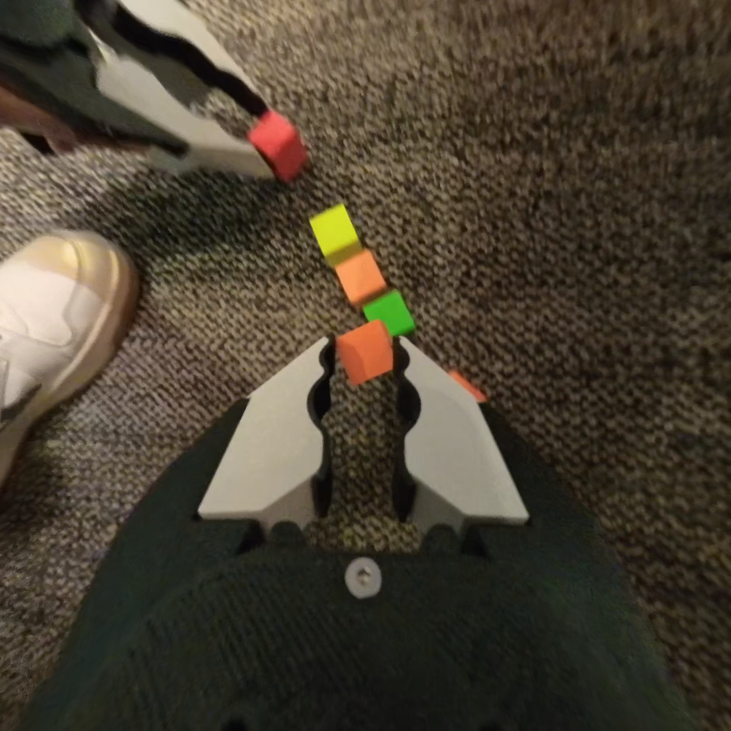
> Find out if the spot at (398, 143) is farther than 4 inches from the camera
yes
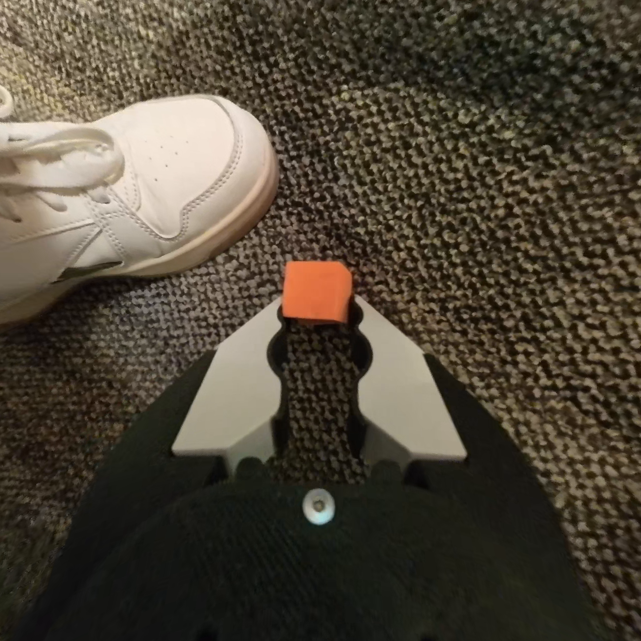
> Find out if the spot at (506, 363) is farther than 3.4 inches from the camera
yes
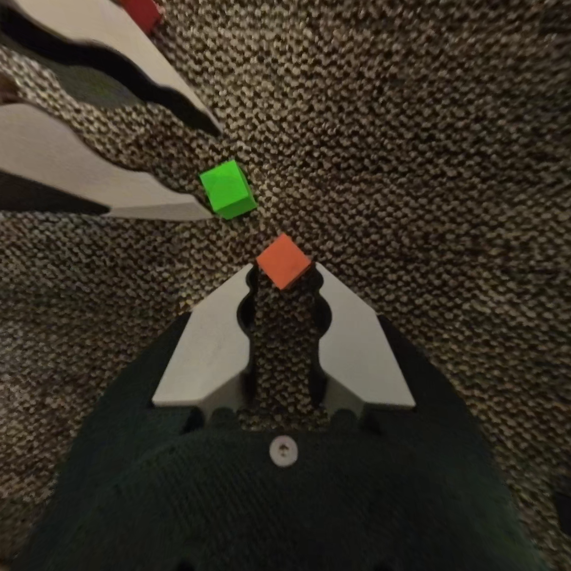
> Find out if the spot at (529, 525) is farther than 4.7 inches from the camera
yes
